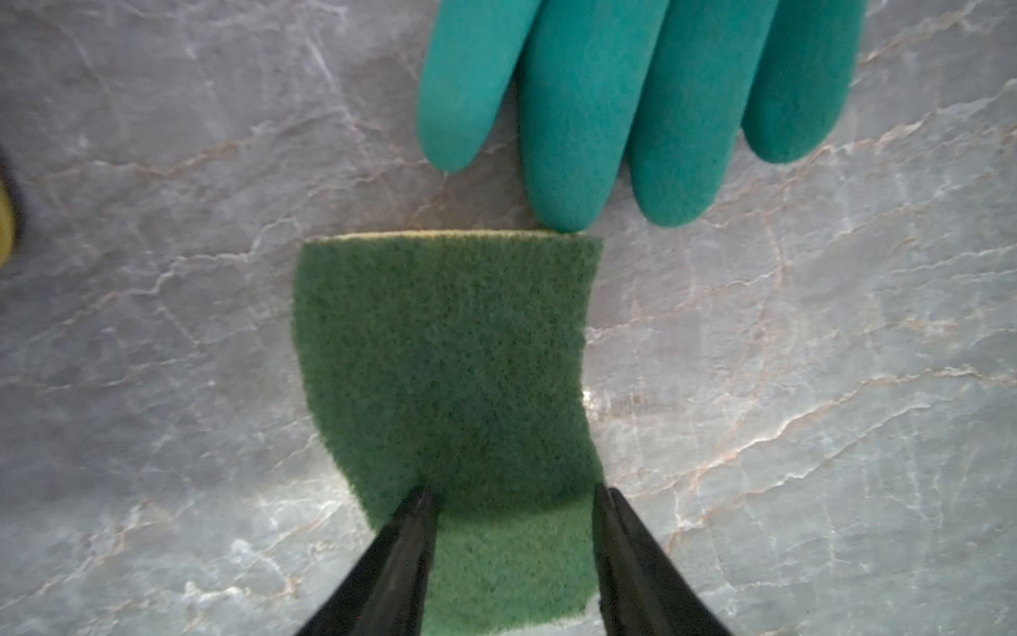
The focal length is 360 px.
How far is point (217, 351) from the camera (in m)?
0.100
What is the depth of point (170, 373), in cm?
10.1
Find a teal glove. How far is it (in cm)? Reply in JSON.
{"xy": [648, 76], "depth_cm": 7.4}
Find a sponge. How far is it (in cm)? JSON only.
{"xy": [439, 323], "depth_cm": 8.0}
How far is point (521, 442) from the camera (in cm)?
9.0
